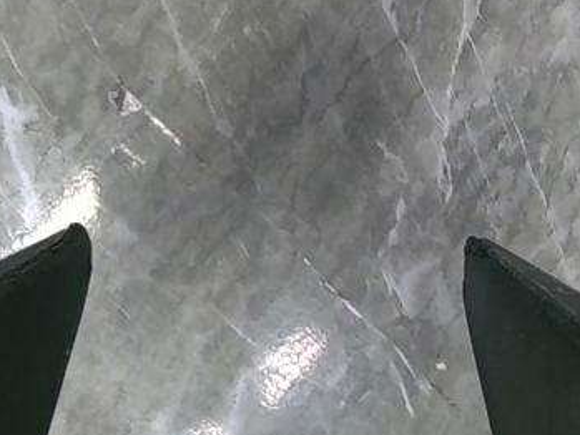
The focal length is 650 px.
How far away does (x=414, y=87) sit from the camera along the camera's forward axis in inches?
9.83

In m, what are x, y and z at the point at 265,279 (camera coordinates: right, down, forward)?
(-0.009, 0.023, 0.251)

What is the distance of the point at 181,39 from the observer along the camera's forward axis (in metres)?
0.236

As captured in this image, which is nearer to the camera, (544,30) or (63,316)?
(63,316)

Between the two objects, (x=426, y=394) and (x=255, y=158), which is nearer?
(x=255, y=158)

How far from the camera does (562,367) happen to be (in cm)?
9.5

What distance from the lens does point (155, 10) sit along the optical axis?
0.233m

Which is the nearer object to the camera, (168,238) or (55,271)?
(55,271)

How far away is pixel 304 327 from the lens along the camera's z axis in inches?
10.04

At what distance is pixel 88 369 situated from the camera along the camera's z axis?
246 mm

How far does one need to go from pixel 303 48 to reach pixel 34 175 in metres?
0.109

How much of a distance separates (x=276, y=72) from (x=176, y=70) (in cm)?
3.7

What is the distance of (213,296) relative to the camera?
249mm

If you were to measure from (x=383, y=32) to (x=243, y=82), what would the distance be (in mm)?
57

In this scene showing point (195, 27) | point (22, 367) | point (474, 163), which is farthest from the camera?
point (474, 163)

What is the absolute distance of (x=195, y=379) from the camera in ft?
0.826

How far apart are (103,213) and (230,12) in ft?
0.287

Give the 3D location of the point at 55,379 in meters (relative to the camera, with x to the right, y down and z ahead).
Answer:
(-0.047, 0.033, 0.134)

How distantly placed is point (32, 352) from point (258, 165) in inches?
5.36

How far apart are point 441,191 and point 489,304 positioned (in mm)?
130

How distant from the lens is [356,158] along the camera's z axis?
25.0 centimetres

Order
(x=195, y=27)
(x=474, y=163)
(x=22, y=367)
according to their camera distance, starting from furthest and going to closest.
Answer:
(x=474, y=163), (x=195, y=27), (x=22, y=367)

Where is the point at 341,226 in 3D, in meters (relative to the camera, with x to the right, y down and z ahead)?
(0.020, 0.003, 0.252)
